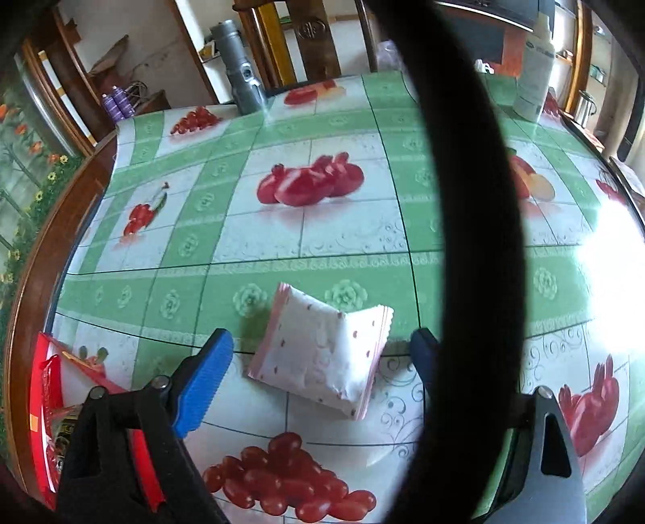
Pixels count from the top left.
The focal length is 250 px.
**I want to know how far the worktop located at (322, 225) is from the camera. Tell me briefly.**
In camera coordinates, the worktop located at (322, 225) has a depth of 6 inches.

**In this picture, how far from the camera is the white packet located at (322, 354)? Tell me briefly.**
The white packet located at (322, 354) is at a depth of 4 inches.

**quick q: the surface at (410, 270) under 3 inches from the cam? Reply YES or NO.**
NO

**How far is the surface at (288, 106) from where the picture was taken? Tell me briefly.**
Measured from the camera, the surface at (288, 106) is 11 inches away.

